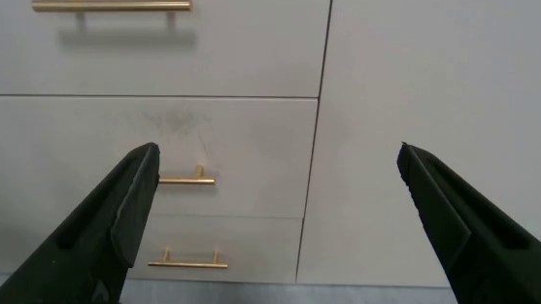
[request] Can you tell me which is farther away, point (195, 220) or the plain panel located at (434, 102)?
[reply] Point (195, 220)
[request] Is point (316, 77) further away from the camera than point (463, 269)? (yes/no)
[reply] Yes
[request] How far is point (166, 77) from me, looking through this camera? Roughly is fine.
[reply] Approx. 14 in
[request] What is the depth value of point (8, 144)? Roughly is fine.
[reply] Approx. 16 in
[request] What depth would a depth sensor at the camera report for point (258, 71)? Roughly is fine.
[reply] Approx. 13 in
[request] From this vantage point, how far off is point (35, 78)? Roughly is fine.
[reply] Approx. 14 in
